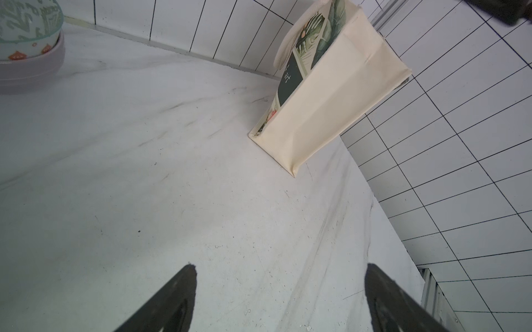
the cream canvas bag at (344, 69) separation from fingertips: 11.6 inches
